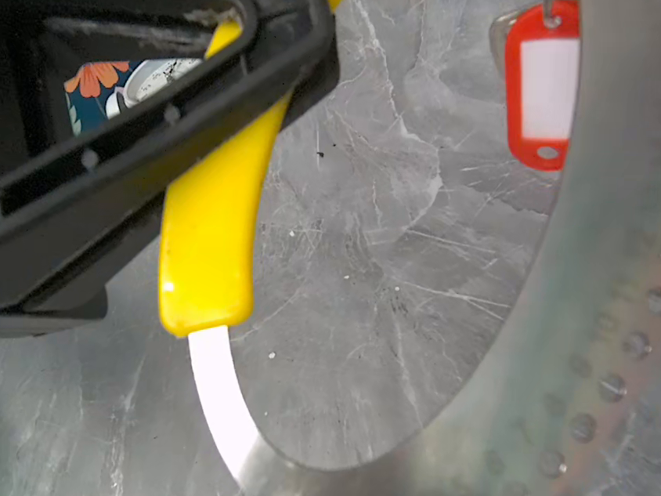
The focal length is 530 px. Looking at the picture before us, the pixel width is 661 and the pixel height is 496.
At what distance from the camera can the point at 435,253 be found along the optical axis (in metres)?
0.359

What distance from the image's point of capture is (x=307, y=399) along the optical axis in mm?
320

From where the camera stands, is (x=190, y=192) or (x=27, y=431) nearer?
(x=190, y=192)

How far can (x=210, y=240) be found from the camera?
0.106m

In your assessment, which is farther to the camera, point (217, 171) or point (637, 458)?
point (637, 458)

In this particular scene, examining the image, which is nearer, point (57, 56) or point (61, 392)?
point (57, 56)

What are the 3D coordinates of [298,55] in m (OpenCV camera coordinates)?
(-0.006, -0.031, 0.096)

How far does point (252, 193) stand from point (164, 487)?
0.888 ft

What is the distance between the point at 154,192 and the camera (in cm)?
9.6

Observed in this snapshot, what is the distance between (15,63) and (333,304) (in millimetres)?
273

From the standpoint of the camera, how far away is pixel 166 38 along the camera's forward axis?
0.110m

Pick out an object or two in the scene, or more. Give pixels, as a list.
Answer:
- red-tagged key (538, 88)

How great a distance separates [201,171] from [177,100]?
1.5 cm

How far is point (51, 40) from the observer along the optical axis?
0.363 feet

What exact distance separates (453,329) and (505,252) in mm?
60

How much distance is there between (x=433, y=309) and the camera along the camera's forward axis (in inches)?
13.04

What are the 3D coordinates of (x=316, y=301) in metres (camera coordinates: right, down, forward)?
(-0.009, 0.036, 0.367)

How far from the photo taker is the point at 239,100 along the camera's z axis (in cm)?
9.3
